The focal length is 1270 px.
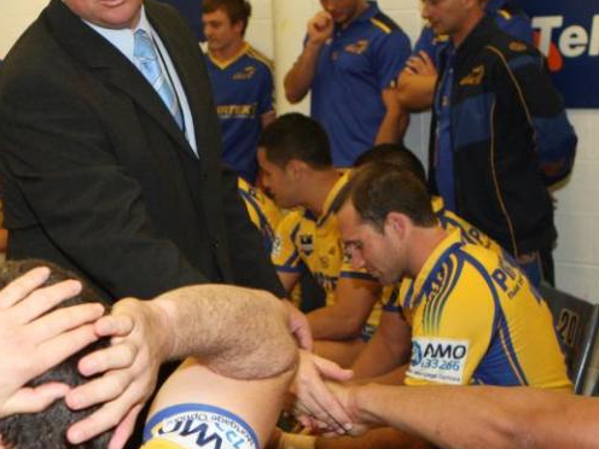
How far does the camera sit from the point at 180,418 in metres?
1.59

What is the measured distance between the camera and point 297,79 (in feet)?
20.0

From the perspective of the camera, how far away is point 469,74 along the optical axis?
4.91m

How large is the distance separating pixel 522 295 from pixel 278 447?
0.94 metres

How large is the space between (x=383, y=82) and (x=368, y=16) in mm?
314

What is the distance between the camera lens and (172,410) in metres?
1.60

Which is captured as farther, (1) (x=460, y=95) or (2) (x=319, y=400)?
(1) (x=460, y=95)

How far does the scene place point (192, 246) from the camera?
252 cm

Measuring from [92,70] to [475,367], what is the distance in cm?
135

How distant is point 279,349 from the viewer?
1.69 m

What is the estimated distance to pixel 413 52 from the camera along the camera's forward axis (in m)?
5.80

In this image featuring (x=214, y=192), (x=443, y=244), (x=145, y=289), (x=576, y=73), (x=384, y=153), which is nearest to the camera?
(x=145, y=289)

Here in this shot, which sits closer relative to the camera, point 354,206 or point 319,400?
point 319,400

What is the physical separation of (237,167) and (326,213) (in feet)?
6.77

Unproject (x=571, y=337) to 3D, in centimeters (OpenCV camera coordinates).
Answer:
(82, 34, 384)

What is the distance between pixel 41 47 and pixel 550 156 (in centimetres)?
299

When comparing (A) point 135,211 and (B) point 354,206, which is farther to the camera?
(B) point 354,206

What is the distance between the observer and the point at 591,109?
5.43 meters

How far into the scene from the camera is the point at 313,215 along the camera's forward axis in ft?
16.4

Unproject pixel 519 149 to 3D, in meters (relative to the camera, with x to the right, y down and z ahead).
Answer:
(0.86, -0.29, 4.94)

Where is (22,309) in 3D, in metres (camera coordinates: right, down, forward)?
(-0.26, 0.08, 1.19)

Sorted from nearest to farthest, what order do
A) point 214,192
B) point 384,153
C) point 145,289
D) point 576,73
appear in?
point 145,289 → point 214,192 → point 384,153 → point 576,73

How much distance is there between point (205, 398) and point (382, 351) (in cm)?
243
